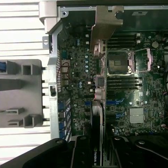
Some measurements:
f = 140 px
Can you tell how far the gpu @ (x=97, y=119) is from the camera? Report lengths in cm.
13.4 cm.

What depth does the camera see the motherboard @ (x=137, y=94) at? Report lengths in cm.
40.4 cm.

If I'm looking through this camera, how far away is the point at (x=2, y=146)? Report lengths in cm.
44.1 cm.

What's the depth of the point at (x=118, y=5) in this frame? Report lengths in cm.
25.5 cm.

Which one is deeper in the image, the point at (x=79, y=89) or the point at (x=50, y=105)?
The point at (x=79, y=89).

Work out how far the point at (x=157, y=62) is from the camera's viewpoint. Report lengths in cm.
40.0 cm.

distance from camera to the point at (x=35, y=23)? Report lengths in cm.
43.2 cm.

